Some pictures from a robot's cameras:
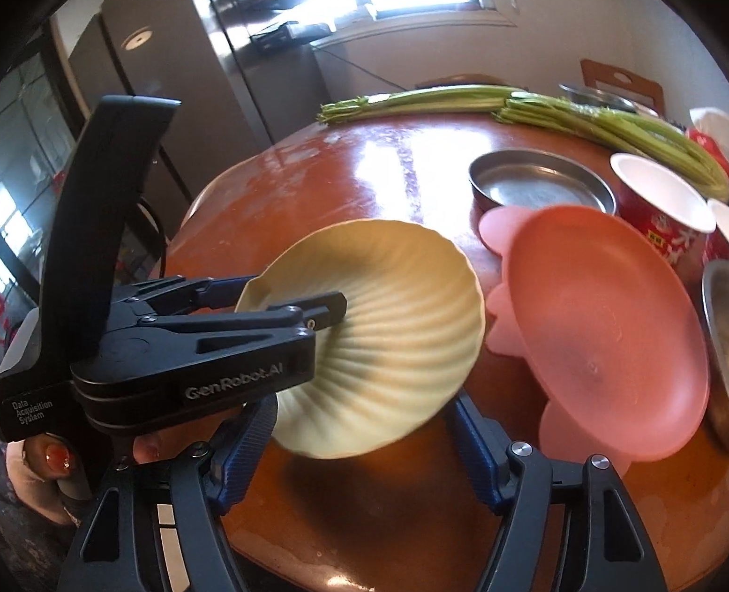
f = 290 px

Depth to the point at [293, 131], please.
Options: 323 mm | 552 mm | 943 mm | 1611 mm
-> 943 mm
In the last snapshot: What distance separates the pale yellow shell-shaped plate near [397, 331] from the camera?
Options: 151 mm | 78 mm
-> 151 mm
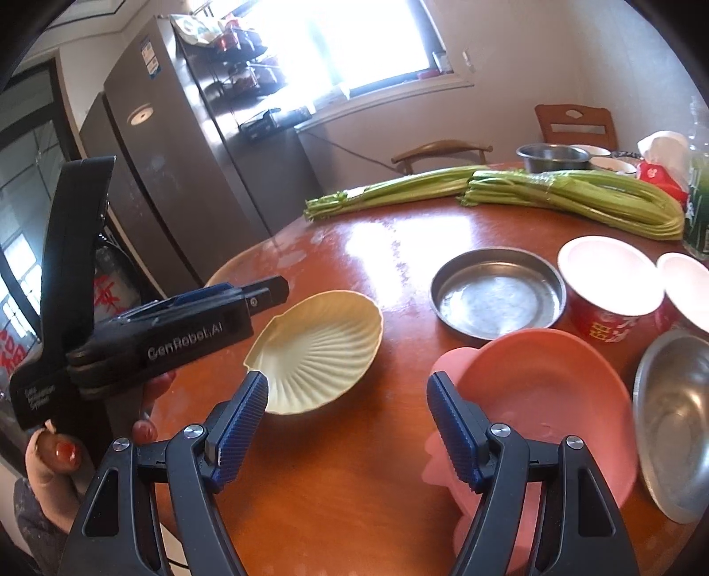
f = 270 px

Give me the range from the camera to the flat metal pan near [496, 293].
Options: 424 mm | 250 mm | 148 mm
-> 250 mm
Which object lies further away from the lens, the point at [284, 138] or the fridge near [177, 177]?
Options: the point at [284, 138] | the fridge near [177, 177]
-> the point at [284, 138]
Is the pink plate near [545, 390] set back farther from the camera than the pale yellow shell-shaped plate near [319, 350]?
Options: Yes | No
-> No
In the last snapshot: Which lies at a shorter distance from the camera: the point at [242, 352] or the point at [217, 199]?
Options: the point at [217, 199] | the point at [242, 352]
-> the point at [242, 352]
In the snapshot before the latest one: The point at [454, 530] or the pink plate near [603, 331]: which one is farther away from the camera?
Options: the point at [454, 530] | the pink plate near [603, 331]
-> the pink plate near [603, 331]
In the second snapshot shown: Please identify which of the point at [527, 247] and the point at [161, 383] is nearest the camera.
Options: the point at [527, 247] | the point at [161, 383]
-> the point at [161, 383]
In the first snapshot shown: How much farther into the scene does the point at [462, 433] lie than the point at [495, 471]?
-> 27 mm
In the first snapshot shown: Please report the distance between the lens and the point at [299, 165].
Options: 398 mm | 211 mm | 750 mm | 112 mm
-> 398 mm
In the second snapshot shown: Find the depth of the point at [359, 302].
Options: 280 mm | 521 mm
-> 280 mm
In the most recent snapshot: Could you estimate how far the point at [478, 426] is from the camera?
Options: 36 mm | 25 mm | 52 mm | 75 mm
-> 75 mm
